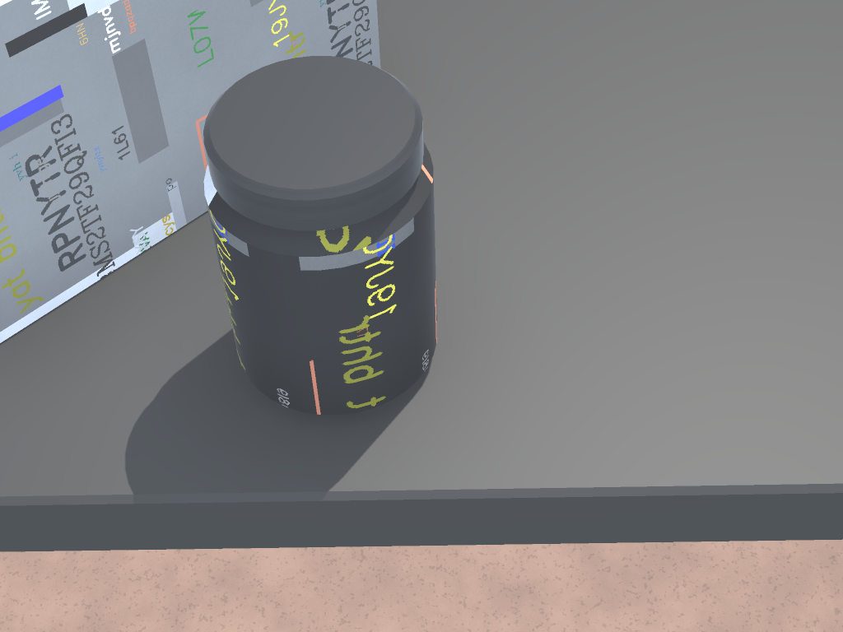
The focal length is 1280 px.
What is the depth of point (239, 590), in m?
1.156
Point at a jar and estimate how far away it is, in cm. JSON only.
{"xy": [324, 231], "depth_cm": 33.9}
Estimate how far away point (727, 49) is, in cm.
51.5
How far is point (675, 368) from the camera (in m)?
0.408
